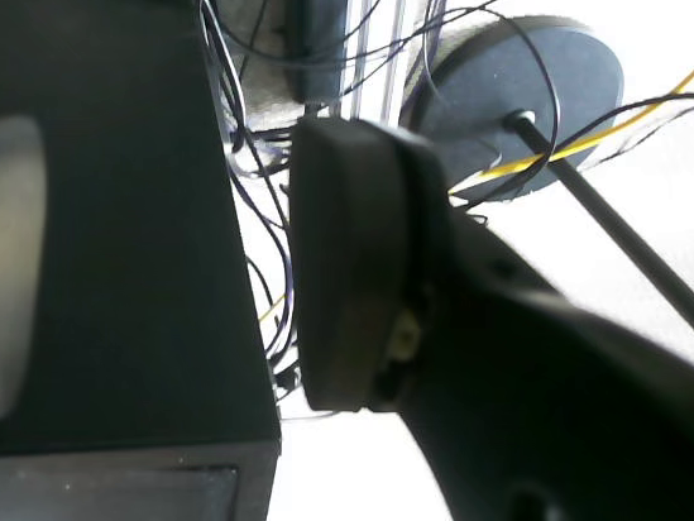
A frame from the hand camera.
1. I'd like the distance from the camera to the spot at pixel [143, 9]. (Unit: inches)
Roughly 18.6 inches
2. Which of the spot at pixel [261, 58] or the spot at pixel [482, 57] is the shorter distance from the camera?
The spot at pixel [261, 58]
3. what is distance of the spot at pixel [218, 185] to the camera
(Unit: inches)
Roughly 13.0 inches
